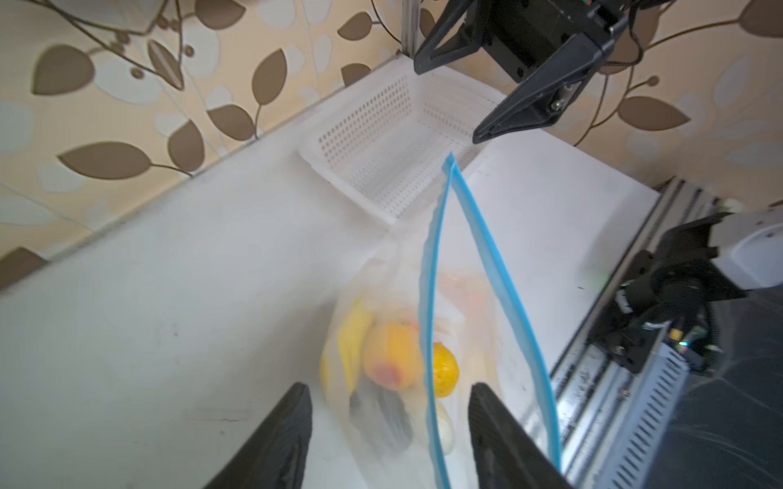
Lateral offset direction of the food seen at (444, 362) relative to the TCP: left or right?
With the gripper as reference, the food seen at (444, 362) sits to the right.
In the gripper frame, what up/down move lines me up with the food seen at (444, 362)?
The up/down move of the end effector in its own frame that lines it up with the food seen at (444, 362) is 15.3 centimetres down.
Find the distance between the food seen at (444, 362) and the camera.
In this image, the depth of the food seen at (444, 362) is roughly 29.8 centimetres.
